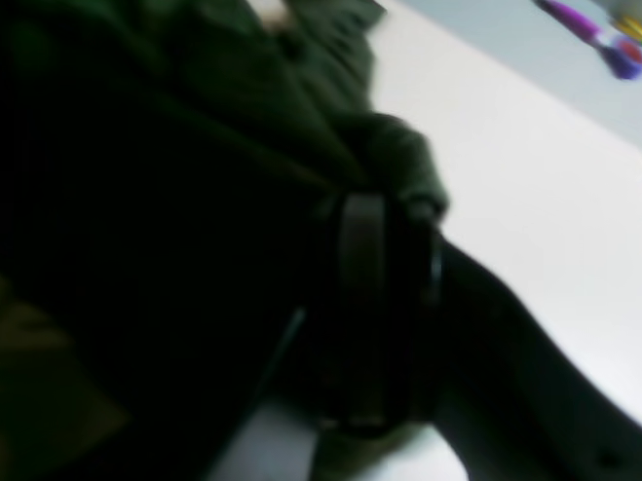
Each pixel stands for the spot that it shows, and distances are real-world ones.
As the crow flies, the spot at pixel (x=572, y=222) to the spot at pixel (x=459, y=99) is 0.128 metres.
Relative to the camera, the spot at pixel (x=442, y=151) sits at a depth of 0.372 metres.
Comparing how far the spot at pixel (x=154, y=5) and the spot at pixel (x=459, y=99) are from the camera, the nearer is the spot at pixel (x=154, y=5).
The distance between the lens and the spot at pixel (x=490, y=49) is 0.456 metres.
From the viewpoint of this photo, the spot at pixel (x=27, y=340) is 0.224 metres away.
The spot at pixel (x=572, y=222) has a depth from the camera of 0.388 metres.
